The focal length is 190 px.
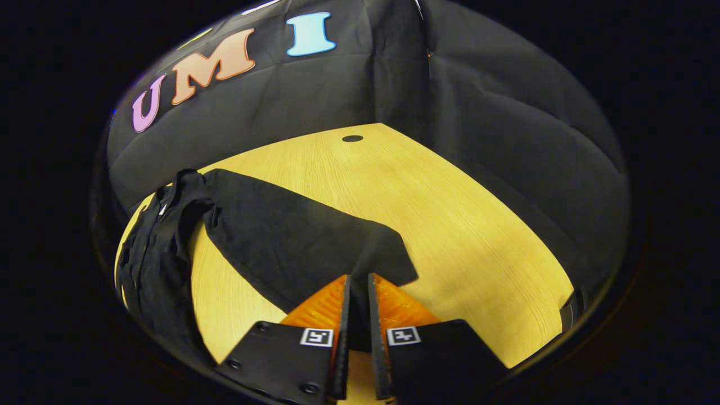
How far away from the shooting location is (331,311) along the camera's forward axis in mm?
93

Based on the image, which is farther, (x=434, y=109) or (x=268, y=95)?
(x=434, y=109)

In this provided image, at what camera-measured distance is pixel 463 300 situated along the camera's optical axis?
0.123 meters

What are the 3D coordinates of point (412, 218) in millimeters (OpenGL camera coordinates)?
(63, 2, -200)

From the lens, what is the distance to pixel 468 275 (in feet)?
0.458

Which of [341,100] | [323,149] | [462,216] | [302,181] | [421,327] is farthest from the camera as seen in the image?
[341,100]

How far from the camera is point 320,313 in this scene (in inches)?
3.53

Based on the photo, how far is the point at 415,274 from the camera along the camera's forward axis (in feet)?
0.489

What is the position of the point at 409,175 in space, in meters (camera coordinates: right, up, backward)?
(0.083, 0.078, -0.270)

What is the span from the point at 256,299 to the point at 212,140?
0.647 metres

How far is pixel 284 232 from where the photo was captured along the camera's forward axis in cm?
19.7

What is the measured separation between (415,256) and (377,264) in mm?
38

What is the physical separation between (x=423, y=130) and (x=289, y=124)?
20.50 inches

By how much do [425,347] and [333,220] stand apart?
16.8cm

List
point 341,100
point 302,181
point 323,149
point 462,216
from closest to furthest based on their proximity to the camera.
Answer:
point 462,216, point 302,181, point 323,149, point 341,100

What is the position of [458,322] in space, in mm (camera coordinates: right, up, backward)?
(49, -55, -65)

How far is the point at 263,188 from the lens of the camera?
0.266 m

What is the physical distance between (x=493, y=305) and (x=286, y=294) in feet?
0.602

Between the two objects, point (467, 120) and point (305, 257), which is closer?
point (305, 257)

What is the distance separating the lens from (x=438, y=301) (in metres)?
0.127

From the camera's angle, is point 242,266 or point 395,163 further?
point 395,163

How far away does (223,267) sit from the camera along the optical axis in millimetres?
162

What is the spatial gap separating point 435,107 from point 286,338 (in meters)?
0.852
